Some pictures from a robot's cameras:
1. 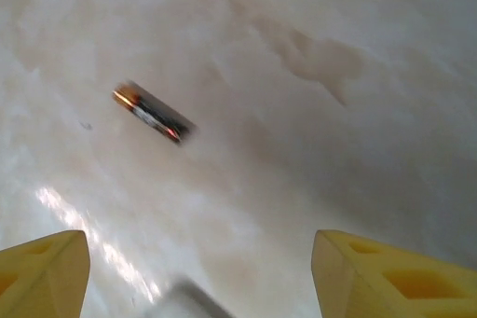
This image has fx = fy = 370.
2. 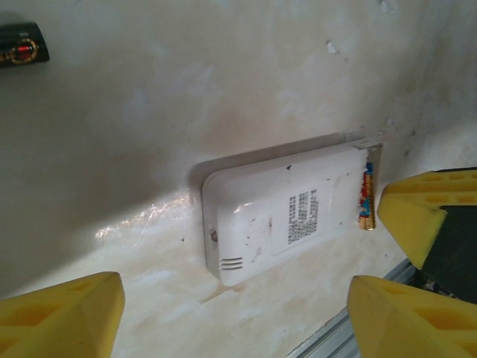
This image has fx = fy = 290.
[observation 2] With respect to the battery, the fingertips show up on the right side of the frame.
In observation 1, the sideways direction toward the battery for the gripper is left.
